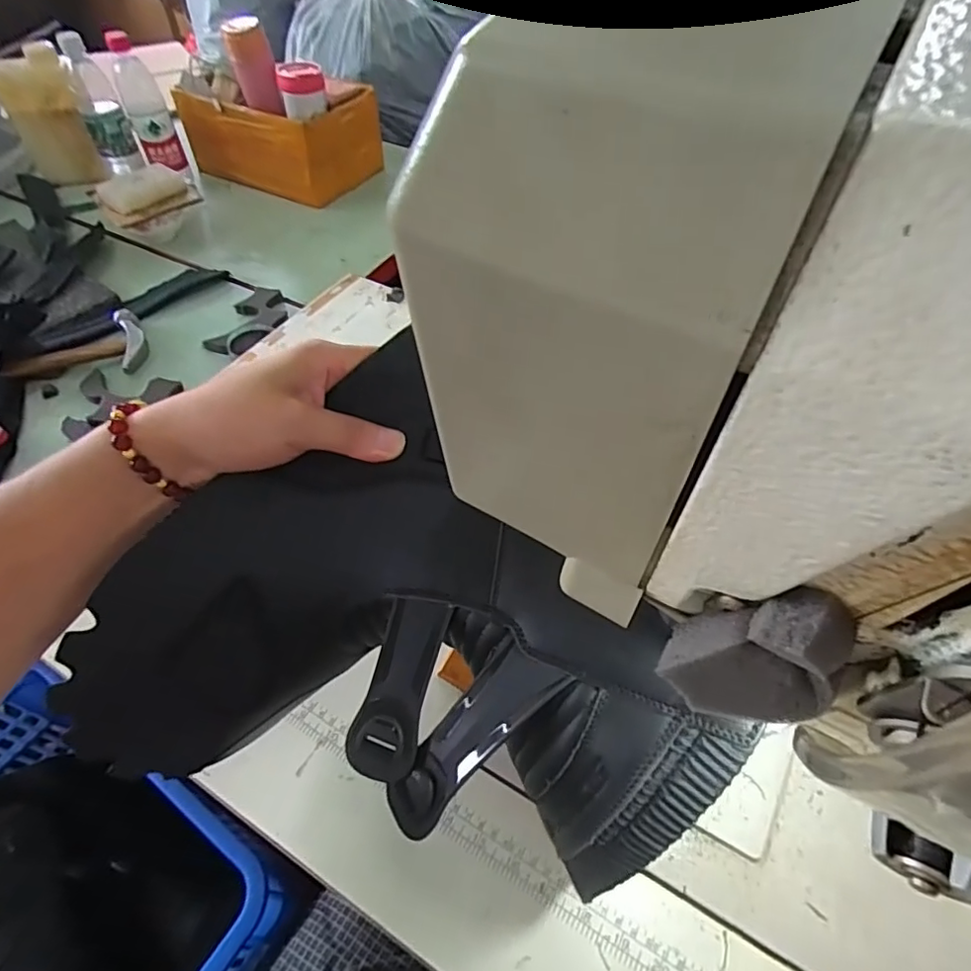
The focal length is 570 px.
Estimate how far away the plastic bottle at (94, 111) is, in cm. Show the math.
Edge pixels: (64, 30), (127, 172)
Physical size ≈ 26.1 cm
Size in pixels = sqrt((127 - 64)^2 + (172 - 30)^2) = 155 px
Depth = focal length * physical size / size in pixels = 570 * 26.1 / 155 = 96.0 cm
